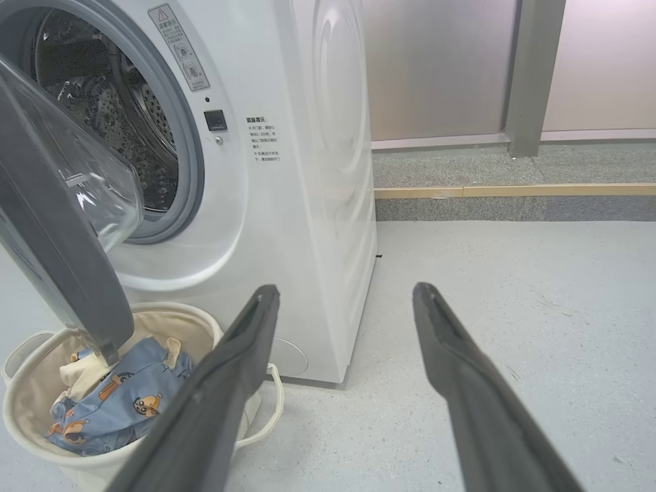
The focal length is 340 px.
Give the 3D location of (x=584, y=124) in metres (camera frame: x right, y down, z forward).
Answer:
(0.902, -0.428, 1.118)

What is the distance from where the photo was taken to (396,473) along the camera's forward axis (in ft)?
1.598

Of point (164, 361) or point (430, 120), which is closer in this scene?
point (164, 361)

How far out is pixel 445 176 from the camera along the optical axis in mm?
1087

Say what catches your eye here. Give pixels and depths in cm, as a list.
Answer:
- washing machine door [26,199]: 22.3 cm
- yellow strip [579,191]: 92.4 cm
- grey pillar [529,76]: 100.8 cm
- basket [26,437]: 40.8 cm

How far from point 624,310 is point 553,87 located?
0.798m

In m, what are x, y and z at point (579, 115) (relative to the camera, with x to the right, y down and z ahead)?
(0.875, -0.457, 1.106)

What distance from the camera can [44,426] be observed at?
0.487 metres

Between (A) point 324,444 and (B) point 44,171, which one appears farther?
(A) point 324,444

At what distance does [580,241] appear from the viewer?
0.887 meters

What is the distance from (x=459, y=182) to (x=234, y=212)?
80.6 centimetres

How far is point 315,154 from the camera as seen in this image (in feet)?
1.384

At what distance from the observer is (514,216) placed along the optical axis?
3.321 ft

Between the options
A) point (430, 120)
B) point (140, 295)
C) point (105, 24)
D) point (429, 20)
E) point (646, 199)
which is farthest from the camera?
point (430, 120)

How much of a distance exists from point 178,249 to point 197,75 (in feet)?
0.883

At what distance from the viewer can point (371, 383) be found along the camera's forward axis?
62.3 centimetres

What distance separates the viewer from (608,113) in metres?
1.083

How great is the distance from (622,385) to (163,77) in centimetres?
83.0
